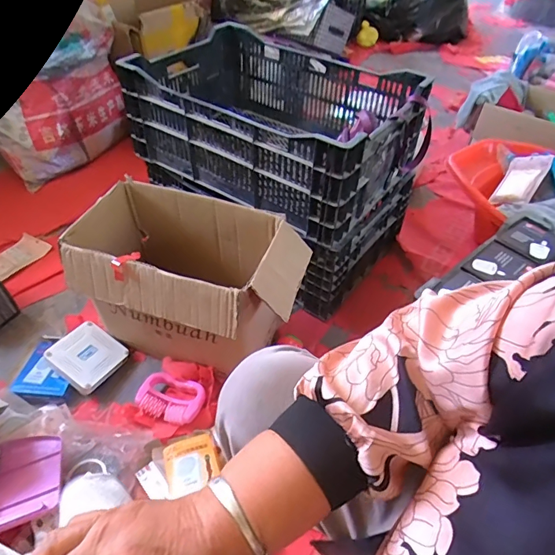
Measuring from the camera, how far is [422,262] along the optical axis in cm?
120.9

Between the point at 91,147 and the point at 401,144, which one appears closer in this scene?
the point at 401,144

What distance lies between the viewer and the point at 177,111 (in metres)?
0.97

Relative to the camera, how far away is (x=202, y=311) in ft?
2.43

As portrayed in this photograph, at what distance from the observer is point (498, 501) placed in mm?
234

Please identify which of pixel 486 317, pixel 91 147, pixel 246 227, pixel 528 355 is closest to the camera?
pixel 528 355

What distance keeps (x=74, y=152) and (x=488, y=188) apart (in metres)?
1.39

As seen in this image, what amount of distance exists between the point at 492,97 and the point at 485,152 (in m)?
0.38

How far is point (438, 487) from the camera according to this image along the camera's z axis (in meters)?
0.28

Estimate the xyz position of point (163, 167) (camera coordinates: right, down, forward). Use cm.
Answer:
(-29.1, -28.1, 111.8)

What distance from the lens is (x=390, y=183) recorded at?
3.535 ft

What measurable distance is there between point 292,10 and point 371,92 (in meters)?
1.52

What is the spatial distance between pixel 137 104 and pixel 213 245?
0.39 meters

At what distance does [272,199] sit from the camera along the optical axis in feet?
3.06

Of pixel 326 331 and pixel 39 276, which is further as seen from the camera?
pixel 39 276

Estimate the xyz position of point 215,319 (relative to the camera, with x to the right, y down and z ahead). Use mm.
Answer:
(-105, 72, 741)

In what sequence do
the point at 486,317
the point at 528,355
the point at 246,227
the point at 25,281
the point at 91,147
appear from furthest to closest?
the point at 91,147 → the point at 25,281 → the point at 246,227 → the point at 486,317 → the point at 528,355

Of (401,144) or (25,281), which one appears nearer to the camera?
(401,144)

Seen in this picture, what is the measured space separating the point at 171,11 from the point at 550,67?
4.690 feet

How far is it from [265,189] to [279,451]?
71.0cm

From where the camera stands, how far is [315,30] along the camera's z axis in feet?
7.71

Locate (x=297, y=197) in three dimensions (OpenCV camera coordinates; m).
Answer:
(0.040, -0.162, 0.884)

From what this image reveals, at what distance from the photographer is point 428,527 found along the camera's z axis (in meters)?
0.27
